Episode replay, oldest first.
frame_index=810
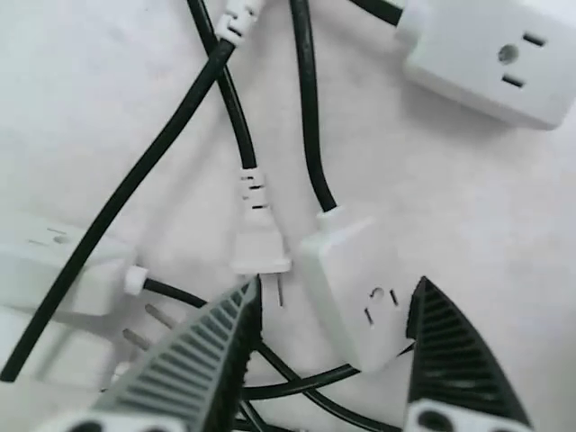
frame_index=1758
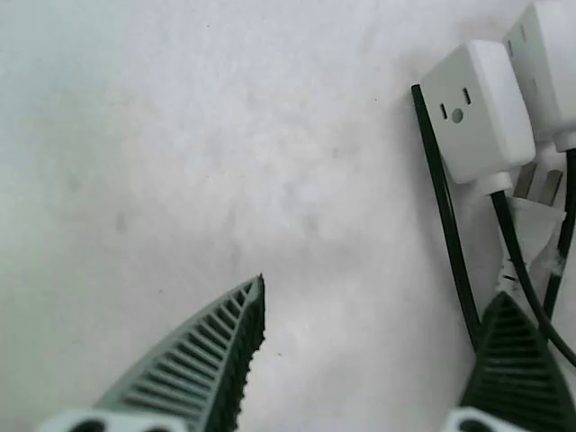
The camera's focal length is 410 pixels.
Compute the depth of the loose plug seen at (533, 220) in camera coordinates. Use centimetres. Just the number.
14.4
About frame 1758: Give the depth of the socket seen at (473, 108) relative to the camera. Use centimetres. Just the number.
13.9
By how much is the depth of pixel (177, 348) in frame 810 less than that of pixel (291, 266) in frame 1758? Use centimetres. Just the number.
6.0
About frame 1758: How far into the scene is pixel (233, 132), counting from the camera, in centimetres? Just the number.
16.3
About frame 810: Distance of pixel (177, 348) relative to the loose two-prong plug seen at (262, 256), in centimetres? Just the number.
5.5
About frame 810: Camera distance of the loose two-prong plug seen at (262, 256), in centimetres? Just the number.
14.6
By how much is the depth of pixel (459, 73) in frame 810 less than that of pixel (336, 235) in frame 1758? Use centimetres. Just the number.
3.7
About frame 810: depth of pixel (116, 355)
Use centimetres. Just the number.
14.5
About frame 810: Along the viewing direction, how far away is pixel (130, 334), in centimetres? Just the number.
15.2
